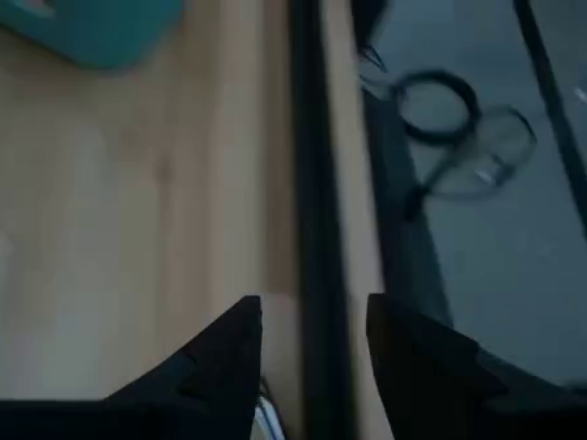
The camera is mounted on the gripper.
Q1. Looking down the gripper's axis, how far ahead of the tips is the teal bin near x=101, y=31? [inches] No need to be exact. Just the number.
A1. 5

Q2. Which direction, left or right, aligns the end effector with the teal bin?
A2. left

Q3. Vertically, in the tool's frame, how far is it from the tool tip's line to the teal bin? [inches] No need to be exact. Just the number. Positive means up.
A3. 3

